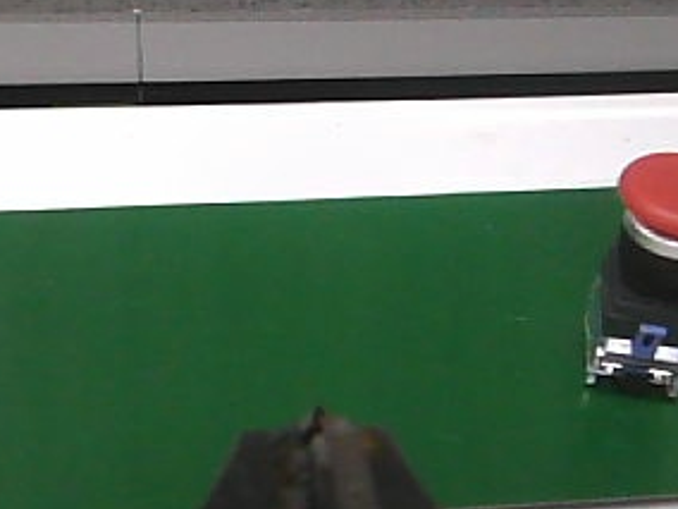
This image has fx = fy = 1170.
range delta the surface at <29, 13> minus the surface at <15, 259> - 0.146m
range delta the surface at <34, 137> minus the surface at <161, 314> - 0.181m
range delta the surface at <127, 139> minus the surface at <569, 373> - 0.193m
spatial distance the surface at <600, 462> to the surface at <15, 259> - 0.212m
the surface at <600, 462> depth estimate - 0.364m
